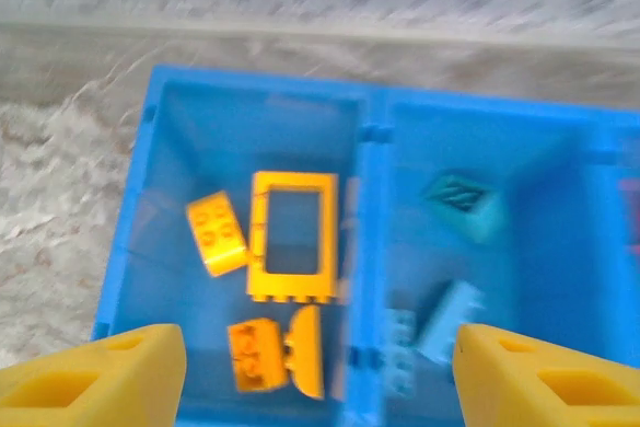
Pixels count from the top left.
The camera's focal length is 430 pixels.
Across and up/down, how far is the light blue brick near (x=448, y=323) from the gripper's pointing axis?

right: 9.7 cm / down: 15.6 cm

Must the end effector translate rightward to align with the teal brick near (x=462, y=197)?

yes

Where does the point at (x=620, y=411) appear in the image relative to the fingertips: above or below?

below

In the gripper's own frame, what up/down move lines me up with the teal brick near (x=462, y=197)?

down: 9.0 cm

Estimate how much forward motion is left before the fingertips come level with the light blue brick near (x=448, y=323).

around 17.5 cm

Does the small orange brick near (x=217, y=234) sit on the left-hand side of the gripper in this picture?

yes

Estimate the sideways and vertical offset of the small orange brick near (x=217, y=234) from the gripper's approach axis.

left: 7.6 cm / down: 10.1 cm

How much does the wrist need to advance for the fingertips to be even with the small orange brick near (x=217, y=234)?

around 20.8 cm

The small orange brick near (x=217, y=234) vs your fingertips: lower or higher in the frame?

higher

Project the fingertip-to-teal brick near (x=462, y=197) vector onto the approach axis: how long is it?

around 25.0 cm

